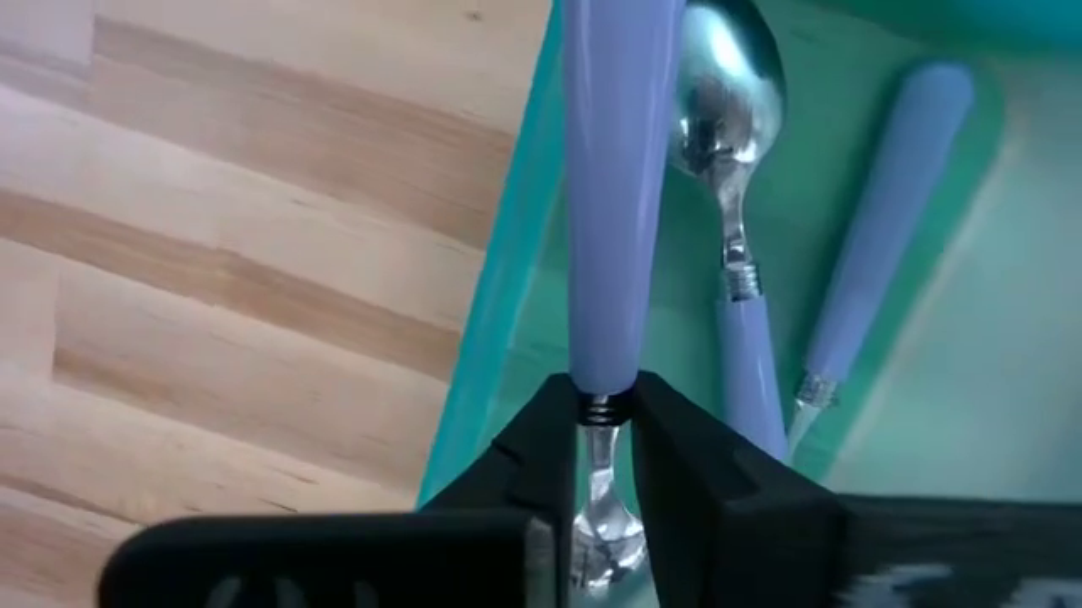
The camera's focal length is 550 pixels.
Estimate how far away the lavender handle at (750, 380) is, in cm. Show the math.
True size: about 1.5 cm
Opposite edges: (724, 385), (775, 377)
Size in the image = sqrt((775 - 724)^2 + (385 - 377)^2) = 52 px
Depth = focal length * true size / size in the image = 550 * 1.5 / 52 = 15.9 cm
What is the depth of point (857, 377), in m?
0.168
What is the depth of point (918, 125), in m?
0.145
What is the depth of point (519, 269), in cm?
16.4
